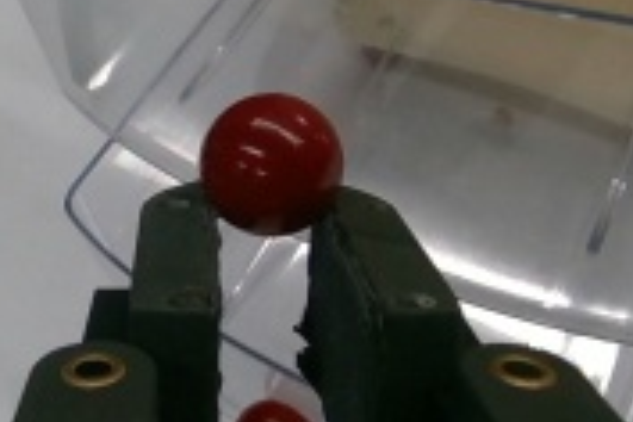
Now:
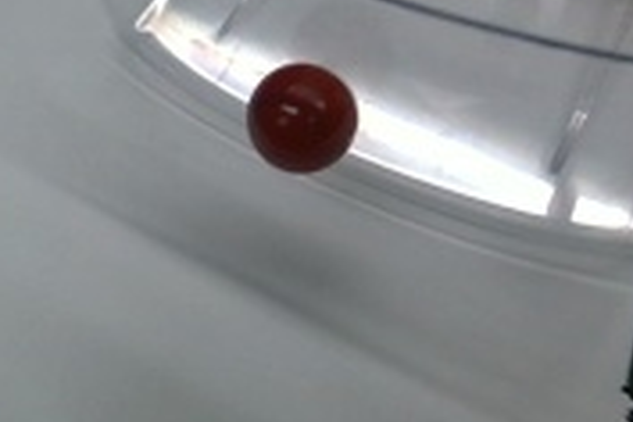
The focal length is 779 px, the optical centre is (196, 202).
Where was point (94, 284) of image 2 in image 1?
out of view
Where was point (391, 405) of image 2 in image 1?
out of view
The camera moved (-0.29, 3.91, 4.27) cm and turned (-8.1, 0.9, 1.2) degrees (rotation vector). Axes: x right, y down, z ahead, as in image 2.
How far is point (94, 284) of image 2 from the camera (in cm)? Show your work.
In image 1: out of view, so can't triangulate
Estimated depth ~ 14.8 cm
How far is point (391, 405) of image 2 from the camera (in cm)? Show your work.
In image 1: out of view, so can't triangulate
Estimated depth ~ 13.0 cm
